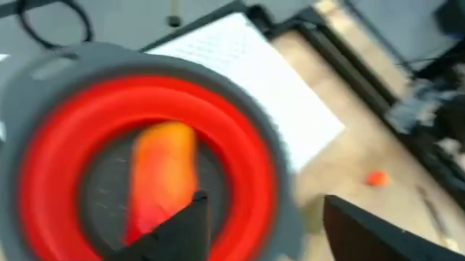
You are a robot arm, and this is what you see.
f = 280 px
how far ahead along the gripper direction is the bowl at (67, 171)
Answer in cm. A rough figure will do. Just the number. 10
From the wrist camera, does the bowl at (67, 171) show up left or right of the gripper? left
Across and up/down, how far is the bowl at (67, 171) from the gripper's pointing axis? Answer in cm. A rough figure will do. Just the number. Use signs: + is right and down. (-14, 3)
